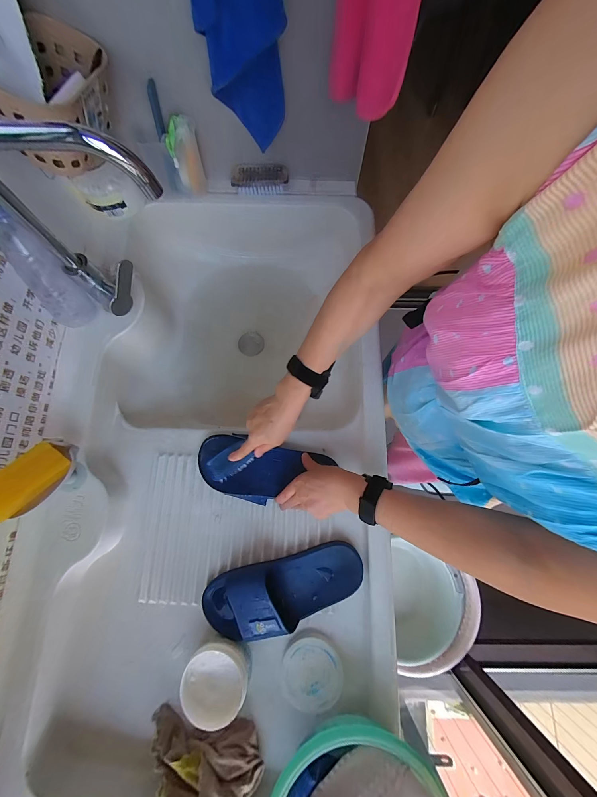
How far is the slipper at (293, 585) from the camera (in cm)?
46.3
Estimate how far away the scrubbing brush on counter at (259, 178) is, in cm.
65.1
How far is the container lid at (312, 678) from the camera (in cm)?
44.7
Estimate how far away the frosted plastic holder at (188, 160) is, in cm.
59.0
